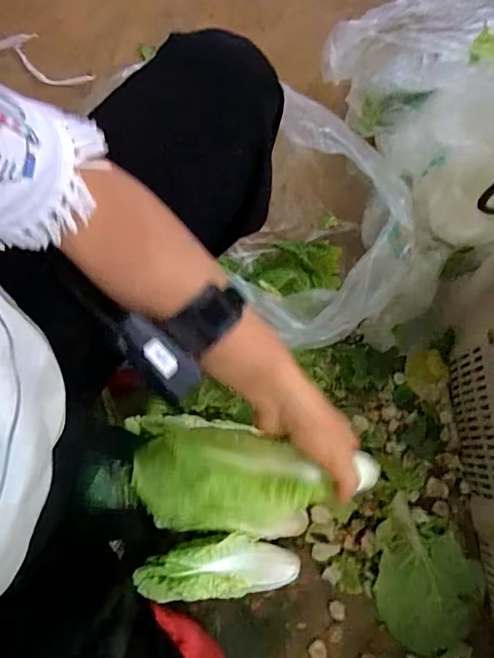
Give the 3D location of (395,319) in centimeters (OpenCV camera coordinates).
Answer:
(19.3, -1.3, 61.1)

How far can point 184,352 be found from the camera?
0.332 m

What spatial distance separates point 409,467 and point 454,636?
0.668 feet

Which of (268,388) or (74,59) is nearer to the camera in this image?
(268,388)

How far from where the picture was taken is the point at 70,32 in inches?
35.25

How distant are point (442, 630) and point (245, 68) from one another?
66.6cm

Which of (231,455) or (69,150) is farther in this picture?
(231,455)

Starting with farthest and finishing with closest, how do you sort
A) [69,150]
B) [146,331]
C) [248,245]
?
[248,245] → [146,331] → [69,150]

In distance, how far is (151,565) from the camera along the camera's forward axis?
54.9cm

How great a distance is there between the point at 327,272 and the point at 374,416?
217 mm

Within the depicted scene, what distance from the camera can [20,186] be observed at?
26.7 centimetres

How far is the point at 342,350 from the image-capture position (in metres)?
0.676

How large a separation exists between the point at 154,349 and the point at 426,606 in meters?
0.516

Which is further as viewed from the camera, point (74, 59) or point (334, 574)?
point (74, 59)

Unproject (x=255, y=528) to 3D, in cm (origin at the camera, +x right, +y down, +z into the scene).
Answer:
(1.0, 24.0, 56.3)

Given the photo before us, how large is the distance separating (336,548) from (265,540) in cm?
9.9

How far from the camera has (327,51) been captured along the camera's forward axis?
707 mm

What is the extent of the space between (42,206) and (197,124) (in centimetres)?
15.7

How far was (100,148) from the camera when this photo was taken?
30.2 cm

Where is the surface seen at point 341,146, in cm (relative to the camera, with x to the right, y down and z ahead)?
(10.3, -20.0, 51.3)

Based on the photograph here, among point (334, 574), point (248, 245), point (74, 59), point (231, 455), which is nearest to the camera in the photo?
point (231, 455)

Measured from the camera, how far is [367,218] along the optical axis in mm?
700

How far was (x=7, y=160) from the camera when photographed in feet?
0.837
